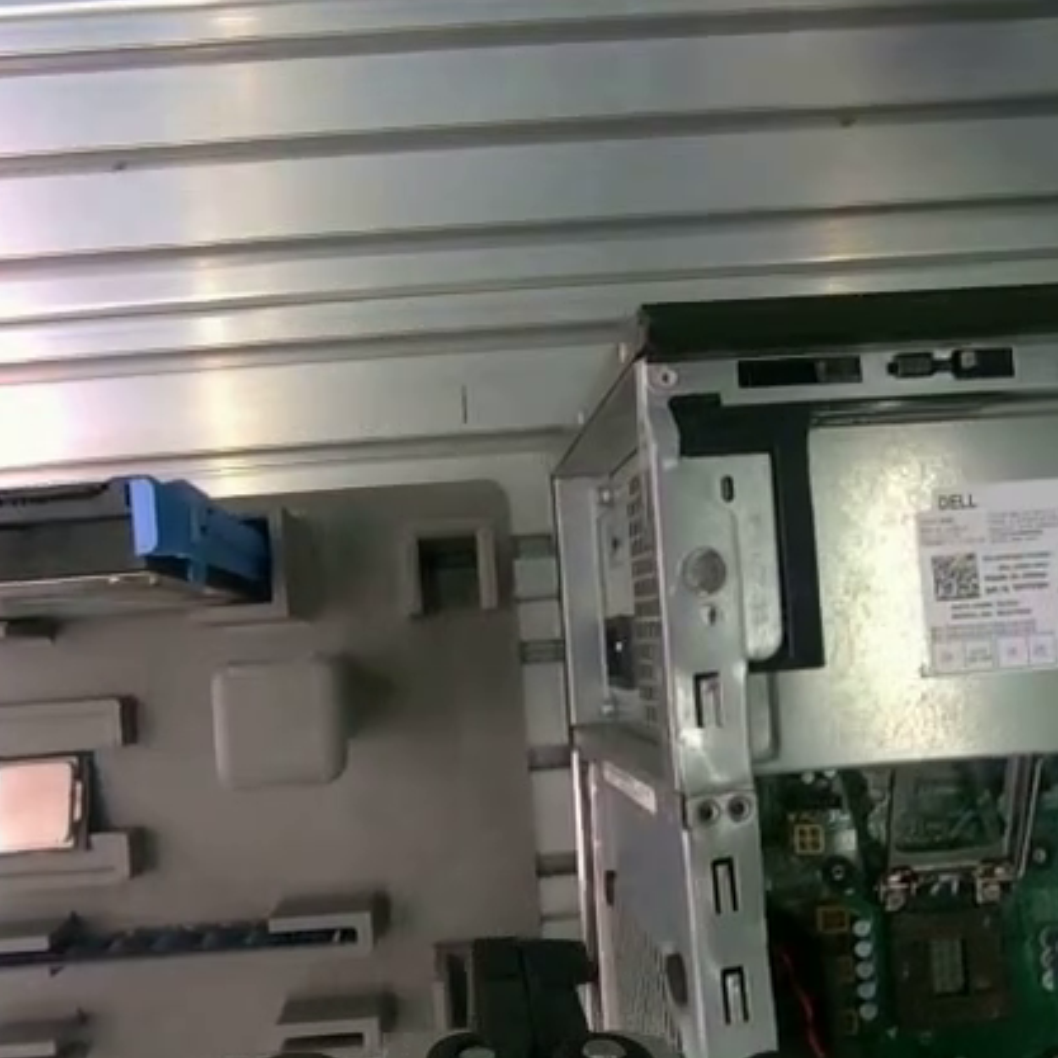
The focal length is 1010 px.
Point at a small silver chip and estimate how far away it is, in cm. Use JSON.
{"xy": [34, 795], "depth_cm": 35.6}
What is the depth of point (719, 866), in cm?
20.5
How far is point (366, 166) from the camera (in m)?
0.386
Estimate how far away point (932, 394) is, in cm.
21.5
